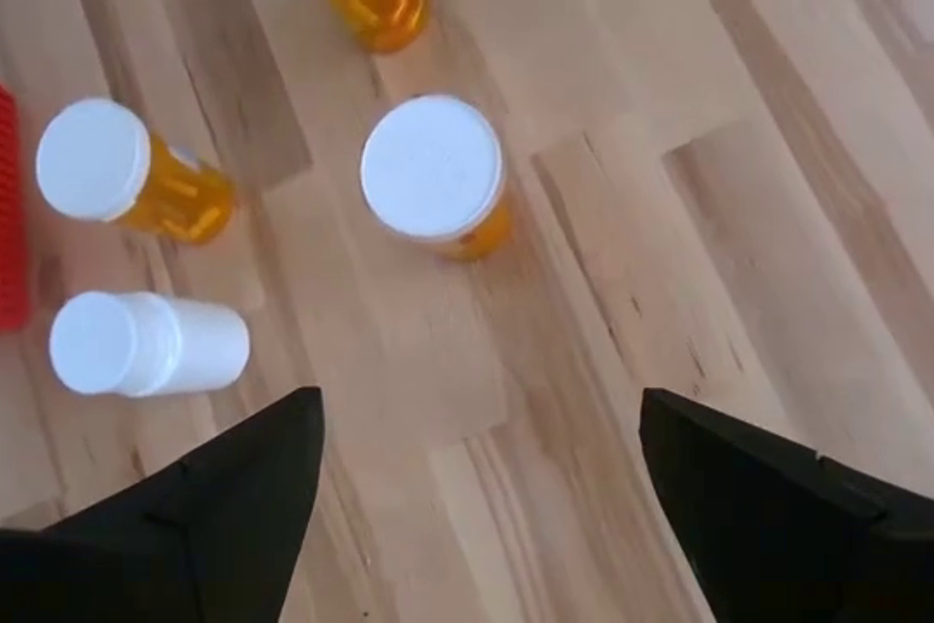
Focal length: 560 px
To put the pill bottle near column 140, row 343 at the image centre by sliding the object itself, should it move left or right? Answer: right
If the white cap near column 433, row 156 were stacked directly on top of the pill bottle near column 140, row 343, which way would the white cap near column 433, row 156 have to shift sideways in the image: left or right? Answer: left
